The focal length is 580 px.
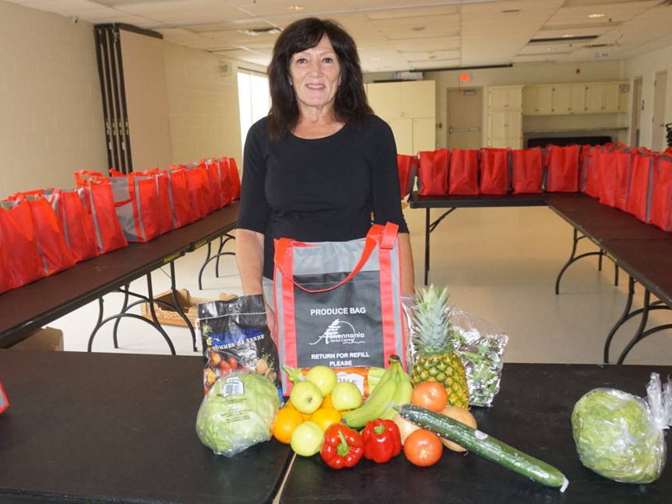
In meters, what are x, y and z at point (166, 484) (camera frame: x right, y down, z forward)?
(-0.30, 0.42, 1.03)

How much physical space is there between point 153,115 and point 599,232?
6923mm

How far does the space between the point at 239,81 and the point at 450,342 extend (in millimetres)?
12764

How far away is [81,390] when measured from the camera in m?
1.43

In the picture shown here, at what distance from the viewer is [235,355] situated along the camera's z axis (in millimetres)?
1260

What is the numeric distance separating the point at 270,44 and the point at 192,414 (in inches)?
397

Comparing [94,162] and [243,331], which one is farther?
[94,162]

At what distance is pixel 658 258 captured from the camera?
9.49 feet

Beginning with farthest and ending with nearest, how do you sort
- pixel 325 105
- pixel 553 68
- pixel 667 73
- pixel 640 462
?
1. pixel 553 68
2. pixel 667 73
3. pixel 325 105
4. pixel 640 462

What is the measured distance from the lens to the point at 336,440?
1.06m

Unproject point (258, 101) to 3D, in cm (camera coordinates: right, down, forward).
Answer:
(-196, -377, 1457)

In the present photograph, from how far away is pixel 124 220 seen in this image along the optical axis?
3.68 metres

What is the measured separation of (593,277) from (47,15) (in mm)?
6652

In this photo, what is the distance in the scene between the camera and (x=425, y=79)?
703 inches

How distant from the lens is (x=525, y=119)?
17277 millimetres

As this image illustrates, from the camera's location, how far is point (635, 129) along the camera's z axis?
15937mm

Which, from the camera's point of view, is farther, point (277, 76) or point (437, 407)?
point (277, 76)

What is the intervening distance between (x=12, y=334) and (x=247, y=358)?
1.28 metres

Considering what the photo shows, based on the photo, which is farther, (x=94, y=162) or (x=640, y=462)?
(x=94, y=162)

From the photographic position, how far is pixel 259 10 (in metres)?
7.34

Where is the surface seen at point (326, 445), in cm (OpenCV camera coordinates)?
(-2, 35, 106)

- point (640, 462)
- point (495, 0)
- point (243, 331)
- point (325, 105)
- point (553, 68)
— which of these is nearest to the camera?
point (640, 462)

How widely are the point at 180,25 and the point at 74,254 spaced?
6090 mm
